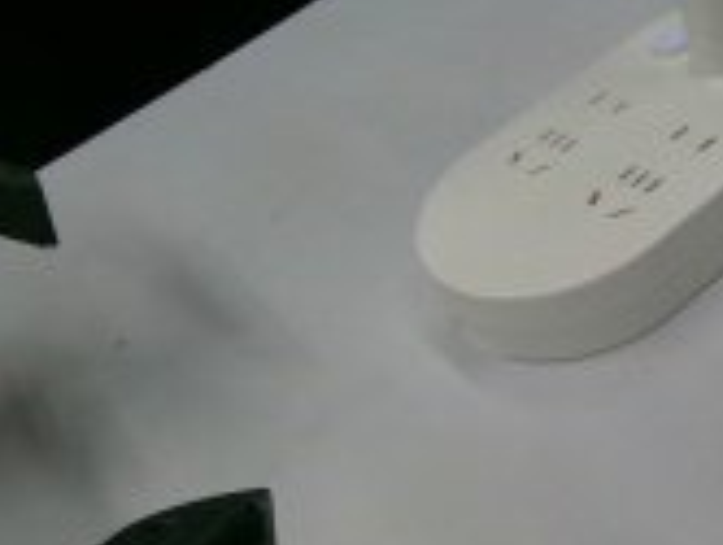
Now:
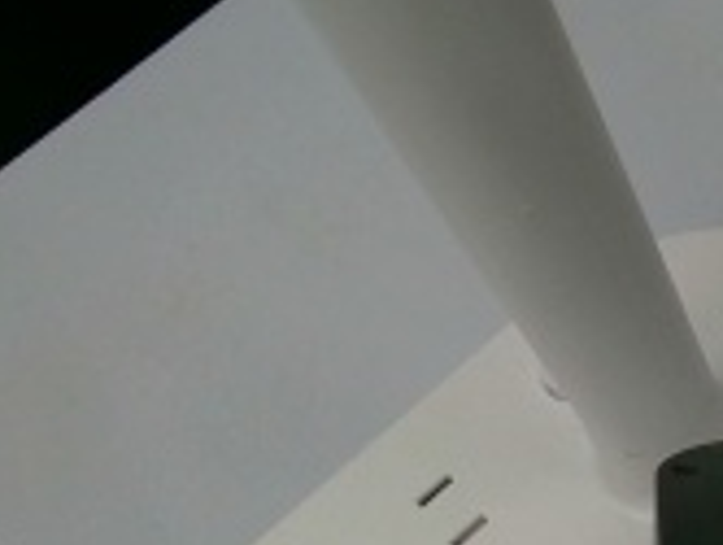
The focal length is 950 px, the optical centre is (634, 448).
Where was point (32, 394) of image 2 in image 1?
[285, 151]
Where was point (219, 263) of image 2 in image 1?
[410, 78]
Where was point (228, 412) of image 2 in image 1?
[433, 138]
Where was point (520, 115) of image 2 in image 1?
out of view
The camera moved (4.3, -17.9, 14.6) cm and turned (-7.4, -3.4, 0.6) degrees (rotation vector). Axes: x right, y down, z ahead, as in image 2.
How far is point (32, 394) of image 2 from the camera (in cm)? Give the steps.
Match in image 1: (285, 151)
Lens distortion: small
With the camera's turn undone = (285, 151) rotated by (7.4, 3.4, -0.6) degrees = (328, 21)
Parallax in y = 21 - 394 = -373 px
Pixels from centre = 21 - 448 = -427 px
Depth = (focal length * move down - pixels from centre * move ahead) / parallax = (950 * (-17.9) - (-427) * 14.6) / (-373) = (-17005 - (-6234.2)) / (-373) = -10770.8 / (-373) = 28.9 cm
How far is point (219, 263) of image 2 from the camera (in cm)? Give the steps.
Match in image 1: (410, 78)
Lens distortion: small
With the camera's turn undone = (410, 78) rotated by (7.4, 3.4, -0.6) degrees = (452, -64)
Parallax in y = -64 - 263 = -327 px
Pixels from centre = -64 - 448 = -512 px
Depth = (focal length * move down - pixels from centre * move ahead) / parallax = (950 * (-17.9) - (-512) * 14.6) / (-327) = (-17005 - (-7475.2)) / (-327) = -9529.8 / (-327) = 29.1 cm
